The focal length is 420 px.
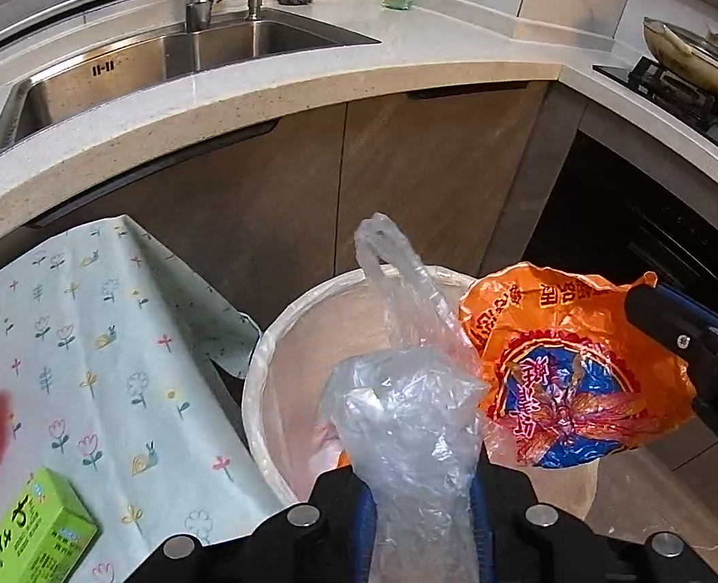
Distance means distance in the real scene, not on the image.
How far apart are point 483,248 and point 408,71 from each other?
66.1 centimetres

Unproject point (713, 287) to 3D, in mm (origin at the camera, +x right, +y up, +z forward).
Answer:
(695, 26, 609)

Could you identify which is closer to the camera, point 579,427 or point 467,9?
point 579,427

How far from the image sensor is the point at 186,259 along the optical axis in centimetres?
50.0

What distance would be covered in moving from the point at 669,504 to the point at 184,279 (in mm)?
1283

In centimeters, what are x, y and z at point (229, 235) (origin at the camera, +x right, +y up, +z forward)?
(-17.0, 7.4, 52.5)

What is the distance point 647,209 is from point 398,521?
84.6 cm

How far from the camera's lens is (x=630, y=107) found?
603mm

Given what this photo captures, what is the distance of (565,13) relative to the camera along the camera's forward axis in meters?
0.783

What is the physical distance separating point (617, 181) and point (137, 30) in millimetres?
1049

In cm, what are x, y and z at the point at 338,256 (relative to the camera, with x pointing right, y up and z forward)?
(-3.4, 5.9, 70.8)

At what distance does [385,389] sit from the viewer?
0.104 metres

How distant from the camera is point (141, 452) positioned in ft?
0.675

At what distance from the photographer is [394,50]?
21.20 inches

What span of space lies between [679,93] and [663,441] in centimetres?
92.3

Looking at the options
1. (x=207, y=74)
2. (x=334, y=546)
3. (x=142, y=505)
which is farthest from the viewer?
(x=207, y=74)

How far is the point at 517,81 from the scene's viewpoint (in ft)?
2.127

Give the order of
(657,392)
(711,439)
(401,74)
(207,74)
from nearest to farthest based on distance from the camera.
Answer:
(657,392)
(207,74)
(401,74)
(711,439)

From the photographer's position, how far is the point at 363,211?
67.0 cm

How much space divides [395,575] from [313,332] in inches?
9.58

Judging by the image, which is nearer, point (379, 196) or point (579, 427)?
point (579, 427)

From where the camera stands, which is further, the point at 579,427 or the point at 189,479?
the point at 189,479

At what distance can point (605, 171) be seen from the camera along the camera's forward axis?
0.730 metres
